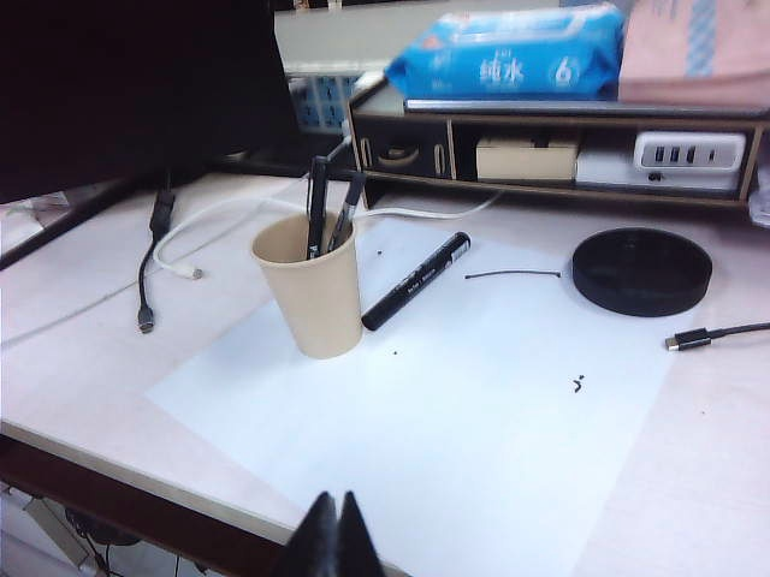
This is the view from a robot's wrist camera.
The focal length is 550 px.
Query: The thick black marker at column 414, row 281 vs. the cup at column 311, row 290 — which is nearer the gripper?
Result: The cup
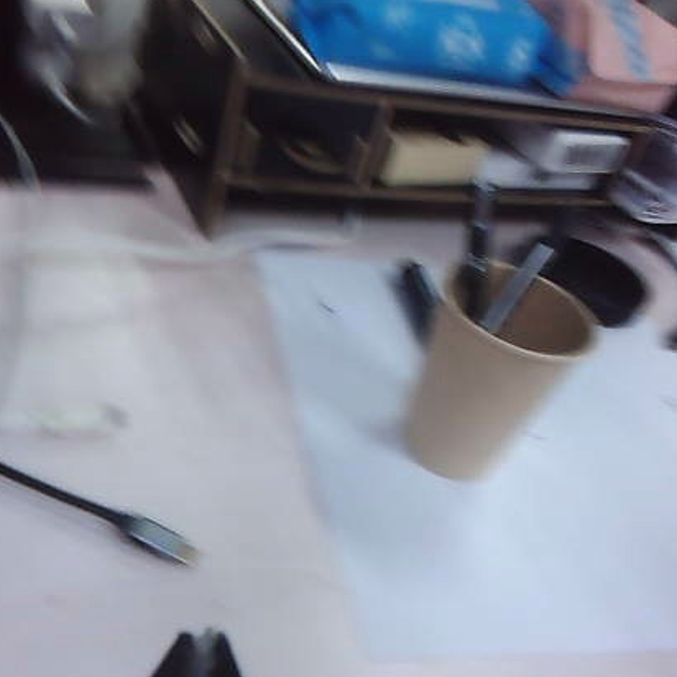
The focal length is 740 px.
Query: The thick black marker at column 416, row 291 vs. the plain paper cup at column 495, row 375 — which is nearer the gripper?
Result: The plain paper cup
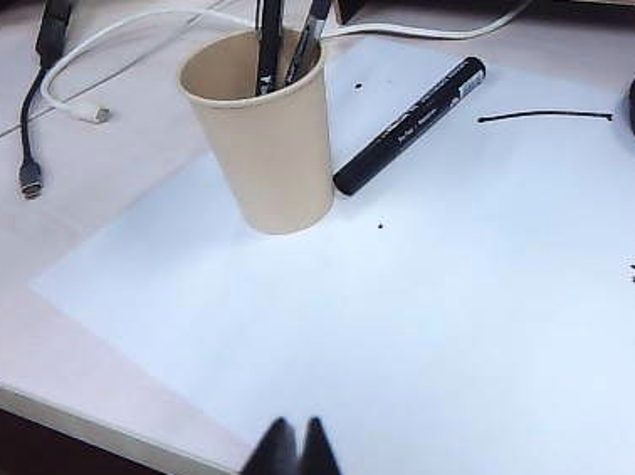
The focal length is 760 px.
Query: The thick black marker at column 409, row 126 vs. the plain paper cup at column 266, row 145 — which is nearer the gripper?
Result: The plain paper cup
